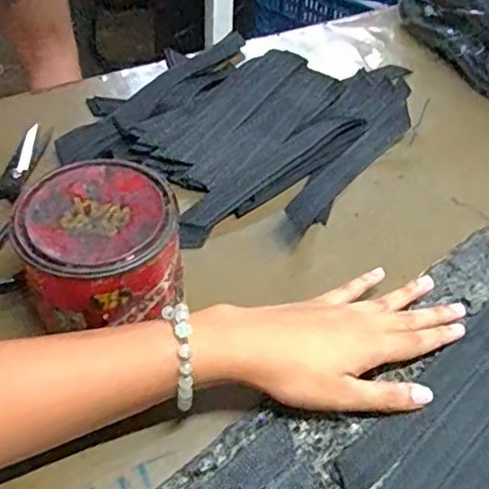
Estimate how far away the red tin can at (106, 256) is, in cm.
42.4
